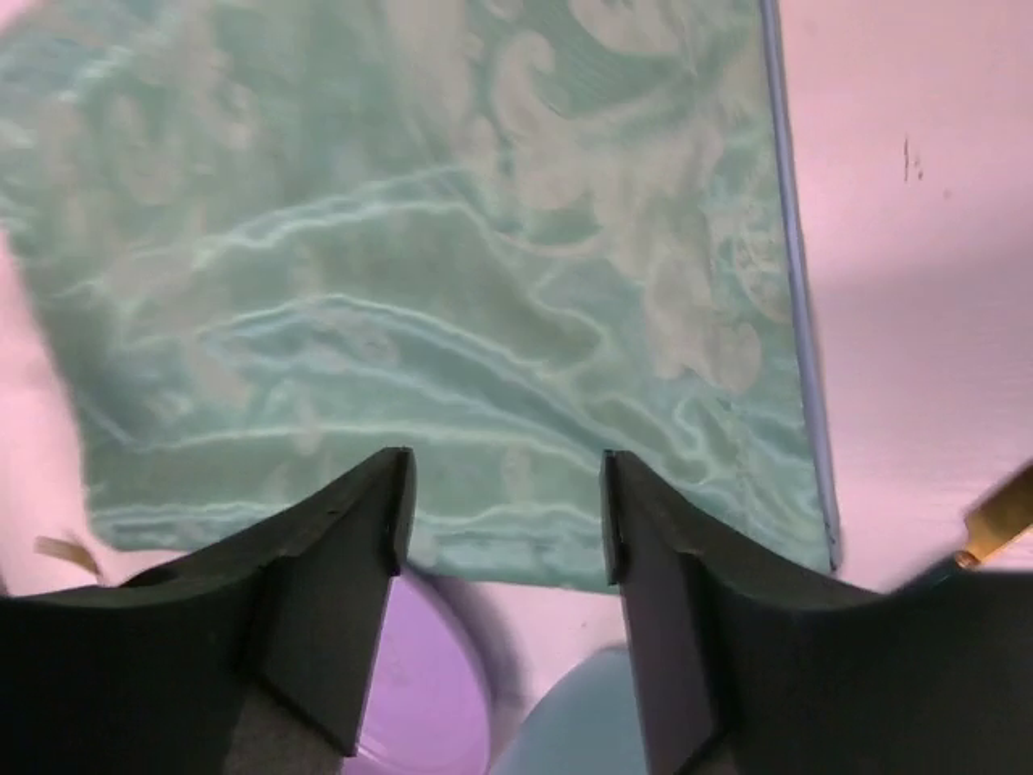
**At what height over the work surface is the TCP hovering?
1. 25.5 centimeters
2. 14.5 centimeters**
2

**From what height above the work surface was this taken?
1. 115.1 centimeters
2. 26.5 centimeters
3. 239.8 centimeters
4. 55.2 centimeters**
2

